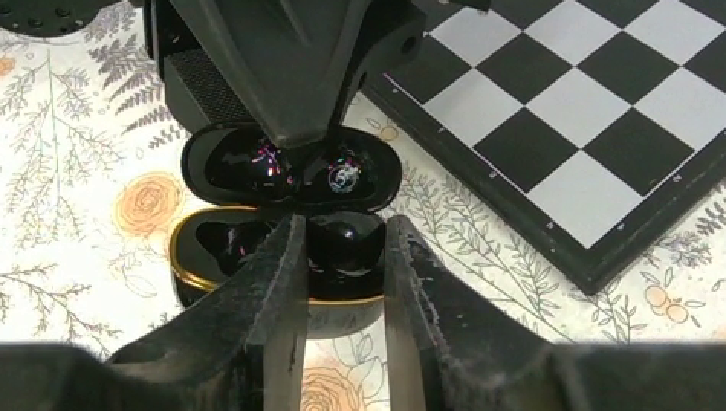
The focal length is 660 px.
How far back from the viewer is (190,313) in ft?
0.305

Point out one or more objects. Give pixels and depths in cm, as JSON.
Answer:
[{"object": "open case", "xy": [294, 176], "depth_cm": 15.7}]

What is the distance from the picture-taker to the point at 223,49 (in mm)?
161

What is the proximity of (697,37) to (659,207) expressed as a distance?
0.103 m

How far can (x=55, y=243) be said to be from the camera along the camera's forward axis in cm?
35.0

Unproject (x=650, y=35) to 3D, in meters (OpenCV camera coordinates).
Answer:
(0.147, -0.087, 0.333)

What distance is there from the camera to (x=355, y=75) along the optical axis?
0.212 metres

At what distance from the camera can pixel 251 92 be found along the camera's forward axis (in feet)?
0.510

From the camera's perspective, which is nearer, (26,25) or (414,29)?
(414,29)

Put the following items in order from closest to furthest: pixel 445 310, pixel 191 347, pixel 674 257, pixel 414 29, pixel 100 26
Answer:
pixel 191 347
pixel 445 310
pixel 414 29
pixel 674 257
pixel 100 26

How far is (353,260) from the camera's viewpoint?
15.1cm

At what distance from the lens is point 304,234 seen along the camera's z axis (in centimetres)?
14.5

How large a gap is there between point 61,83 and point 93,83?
2.3cm

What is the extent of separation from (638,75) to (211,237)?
0.251 m

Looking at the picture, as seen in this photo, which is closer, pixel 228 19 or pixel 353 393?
pixel 228 19

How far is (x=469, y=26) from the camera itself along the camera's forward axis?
0.355 metres

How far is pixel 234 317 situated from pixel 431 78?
26.6cm

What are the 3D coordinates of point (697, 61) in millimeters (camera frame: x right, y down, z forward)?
(164, -71, 321)
